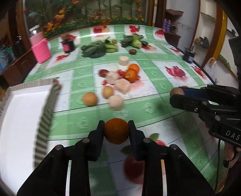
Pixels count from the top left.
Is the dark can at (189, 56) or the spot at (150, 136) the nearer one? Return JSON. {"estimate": "spot at (150, 136)"}
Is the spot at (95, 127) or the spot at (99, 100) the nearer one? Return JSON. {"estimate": "spot at (95, 127)"}
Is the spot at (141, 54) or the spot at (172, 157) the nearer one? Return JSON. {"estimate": "spot at (172, 157)"}
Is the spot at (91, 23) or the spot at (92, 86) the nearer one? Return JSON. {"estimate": "spot at (92, 86)"}
